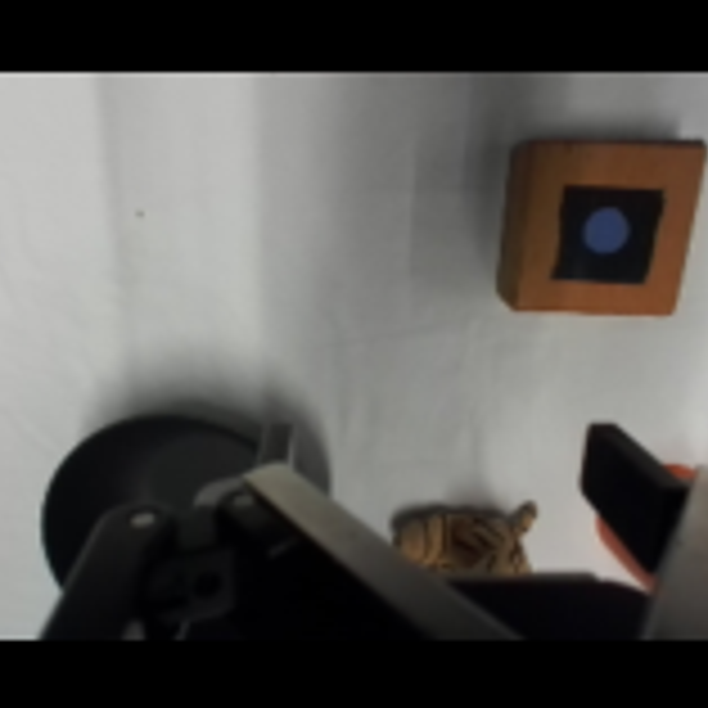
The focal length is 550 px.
I'd like the distance from the camera to pixel [164, 408]. Roughly is fine. Tell me briefly.

37 cm from the camera.

How far back from the lens is pixel [236, 335]? Roughly is fine. Tell me briefly.

Depth: 35 cm.

How much greater is the camera distance to pixel [561, 484] than to pixel [498, 570]? Roughly is fine. Tell me briefly.

About 5 cm further away.

Estimate the distance from the camera to pixel [214, 335]. Roughly is fine. Tell me briefly.

Somewhere near 35 cm.

Depth reading at pixel [119, 105]? Roughly is fine. Answer in a sentence.

Pixel [119, 105] sits about 31 cm away.

Estimate the true distance between pixel [119, 105] and pixel [498, 570]. Roughly is fine. Answer in a sentence.

It's about 35 cm.

Depth of pixel [214, 137] from the viewer? Roughly is fine. Answer in a sentence.

I'd estimate 32 cm.

